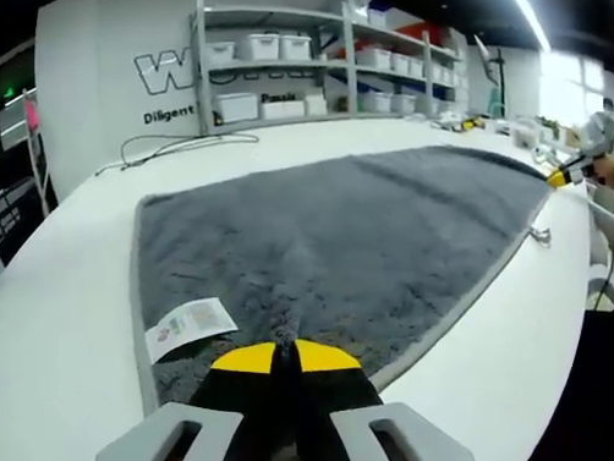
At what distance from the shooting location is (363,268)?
0.557 feet

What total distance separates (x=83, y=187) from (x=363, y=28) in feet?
10.399

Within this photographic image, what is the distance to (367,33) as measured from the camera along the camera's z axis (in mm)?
2487

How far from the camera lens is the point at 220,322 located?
5.12 inches

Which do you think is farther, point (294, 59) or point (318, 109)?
point (318, 109)

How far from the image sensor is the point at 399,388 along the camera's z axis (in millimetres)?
97

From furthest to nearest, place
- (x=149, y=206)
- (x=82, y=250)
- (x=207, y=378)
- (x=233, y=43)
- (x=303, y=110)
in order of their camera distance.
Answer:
1. (x=303, y=110)
2. (x=233, y=43)
3. (x=149, y=206)
4. (x=82, y=250)
5. (x=207, y=378)

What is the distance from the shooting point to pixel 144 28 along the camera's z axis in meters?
1.614

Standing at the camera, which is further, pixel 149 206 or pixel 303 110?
pixel 303 110

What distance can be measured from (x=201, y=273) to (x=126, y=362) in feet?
0.273

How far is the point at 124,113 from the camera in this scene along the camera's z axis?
1.883m

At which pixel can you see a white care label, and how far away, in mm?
(190, 325), 126 mm

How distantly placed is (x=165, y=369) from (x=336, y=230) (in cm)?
16.5

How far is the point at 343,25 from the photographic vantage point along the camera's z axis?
85.02 inches

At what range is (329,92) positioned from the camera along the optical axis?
296.7 cm

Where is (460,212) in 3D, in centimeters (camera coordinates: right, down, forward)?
(16.6, -1.9, 24.4)

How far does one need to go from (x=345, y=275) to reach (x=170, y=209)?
0.701ft

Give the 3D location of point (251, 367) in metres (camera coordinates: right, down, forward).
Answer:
(-0.019, 0.050, 0.083)

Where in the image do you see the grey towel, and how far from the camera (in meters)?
[340, 242], 0.200 meters
